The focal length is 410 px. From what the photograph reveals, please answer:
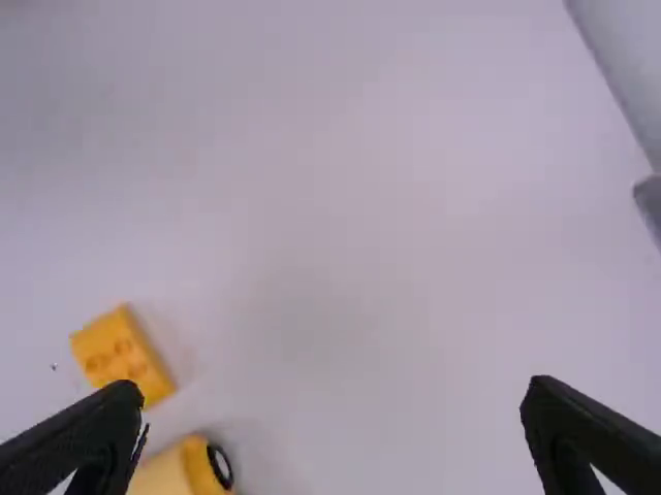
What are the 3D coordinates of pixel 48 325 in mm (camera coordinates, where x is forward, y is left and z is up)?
(242, 171, -44)

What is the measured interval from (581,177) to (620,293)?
9.3 cm

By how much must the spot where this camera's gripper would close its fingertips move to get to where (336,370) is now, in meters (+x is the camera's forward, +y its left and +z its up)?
(0.172, -0.002, -0.043)

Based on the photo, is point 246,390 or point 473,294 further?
point 473,294

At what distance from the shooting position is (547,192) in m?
0.30

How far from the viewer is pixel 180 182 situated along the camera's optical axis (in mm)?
260

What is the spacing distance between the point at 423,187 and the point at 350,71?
0.10 m

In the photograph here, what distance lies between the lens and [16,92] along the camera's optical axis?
248mm

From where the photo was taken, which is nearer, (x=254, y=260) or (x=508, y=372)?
(x=254, y=260)

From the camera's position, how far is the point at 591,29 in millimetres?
334

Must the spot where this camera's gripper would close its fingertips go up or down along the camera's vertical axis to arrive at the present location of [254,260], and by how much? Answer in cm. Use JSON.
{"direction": "up", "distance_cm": 3.0}

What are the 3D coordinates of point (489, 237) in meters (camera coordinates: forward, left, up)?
(0.291, -0.113, 0.011)

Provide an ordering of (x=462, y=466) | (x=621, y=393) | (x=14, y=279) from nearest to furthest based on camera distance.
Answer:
(x=14, y=279), (x=462, y=466), (x=621, y=393)

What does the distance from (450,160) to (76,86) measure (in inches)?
9.96

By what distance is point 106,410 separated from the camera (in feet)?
0.27

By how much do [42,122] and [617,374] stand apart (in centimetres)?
43.2

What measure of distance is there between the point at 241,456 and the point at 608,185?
33.2 cm

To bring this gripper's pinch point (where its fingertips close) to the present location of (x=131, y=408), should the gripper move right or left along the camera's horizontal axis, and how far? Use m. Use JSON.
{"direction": "left", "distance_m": 0.046}

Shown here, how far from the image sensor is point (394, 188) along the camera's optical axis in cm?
28.3

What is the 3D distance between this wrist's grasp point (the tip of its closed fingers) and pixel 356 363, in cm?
17.9

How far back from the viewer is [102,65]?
0.845 feet

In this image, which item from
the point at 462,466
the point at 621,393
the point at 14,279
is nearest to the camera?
the point at 14,279

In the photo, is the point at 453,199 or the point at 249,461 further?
the point at 453,199

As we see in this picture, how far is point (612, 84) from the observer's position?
12.94 inches

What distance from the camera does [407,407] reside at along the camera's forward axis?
0.894ft

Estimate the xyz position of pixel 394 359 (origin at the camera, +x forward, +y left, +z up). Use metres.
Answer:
(0.273, -0.042, -0.072)

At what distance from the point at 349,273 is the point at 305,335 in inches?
1.98
